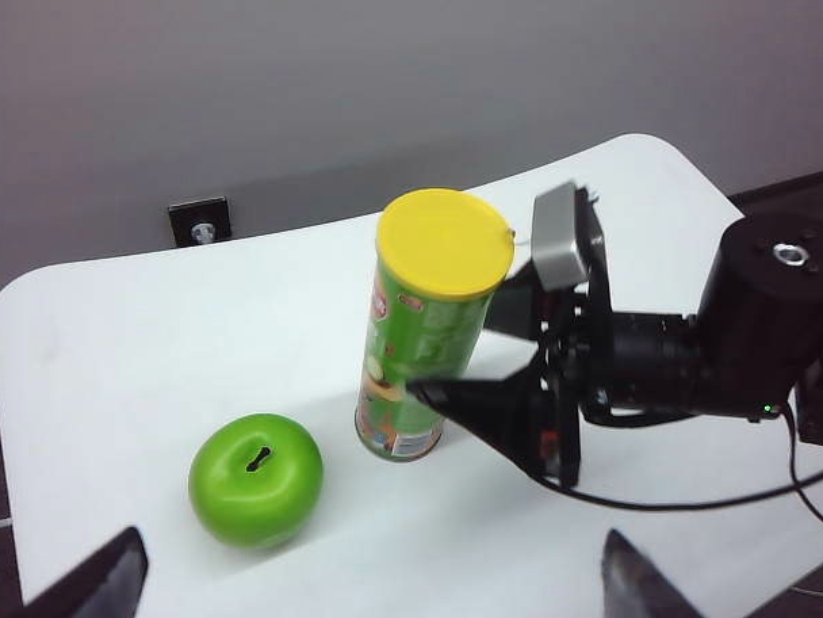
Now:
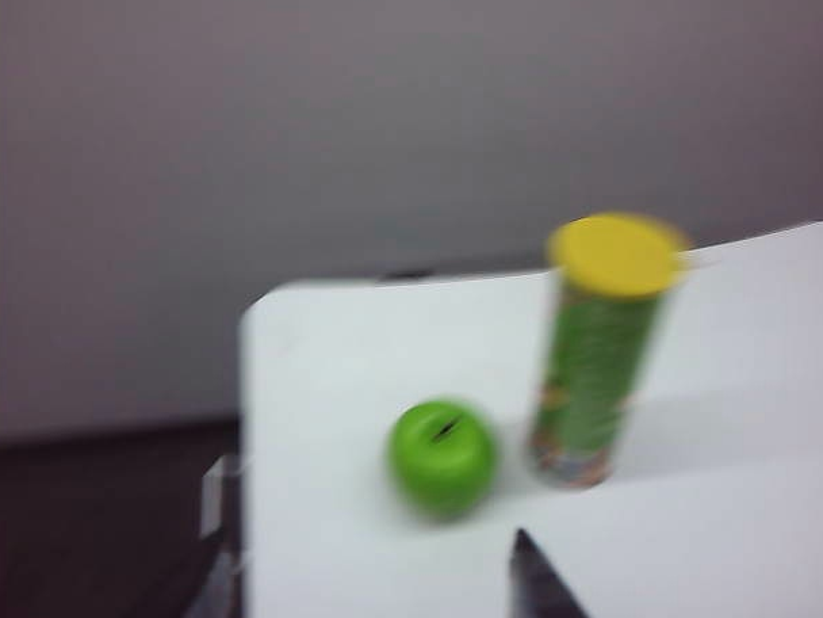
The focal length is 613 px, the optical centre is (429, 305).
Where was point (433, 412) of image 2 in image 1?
[244, 436]
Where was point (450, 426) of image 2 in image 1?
[265, 450]
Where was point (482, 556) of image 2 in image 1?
[321, 571]
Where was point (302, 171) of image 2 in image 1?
[42, 91]
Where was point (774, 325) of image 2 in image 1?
hidden
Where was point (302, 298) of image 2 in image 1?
[62, 282]
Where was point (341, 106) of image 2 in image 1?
[81, 6]
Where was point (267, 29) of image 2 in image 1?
out of view
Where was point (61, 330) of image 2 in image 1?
out of view
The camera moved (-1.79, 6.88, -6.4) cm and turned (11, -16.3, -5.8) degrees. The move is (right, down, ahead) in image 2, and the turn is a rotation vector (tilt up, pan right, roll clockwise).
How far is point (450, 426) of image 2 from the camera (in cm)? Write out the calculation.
Same point in image 1: (265, 450)
Lens distortion: small
Corrected for the turn = (265, 450) rotated by (-11, 16.3, 5.8) degrees = (419, 565)
Shift in y = 565 - 426 = 139 px
Pixels from centre = 565 - 305 = 260 px
Depth = (focal length * move down - pixels from centre * move ahead) / shift = (613 * 6.88 - 260 * (-6.4)) / 139 = (4217.44 - (-1664)) / 139 = 5881.44 / 139 = 42.3 cm
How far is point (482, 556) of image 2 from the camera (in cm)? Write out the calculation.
Same point in image 1: (321, 571)
Lens distortion: small
Corrected for the turn = (321, 571) rotated by (-11, 16.3, 5.8) degrees = (460, 715)
Shift in y = 715 - 556 = 159 px
Pixels from centre = 715 - 305 = 410 px
Depth = (focal length * move down - pixels from centre * move ahead) / shift = (613 * 6.88 - 410 * (-6.4)) / 159 = (4217.44 - (-2624)) / 159 = 6841.44 / 159 = 43.0 cm
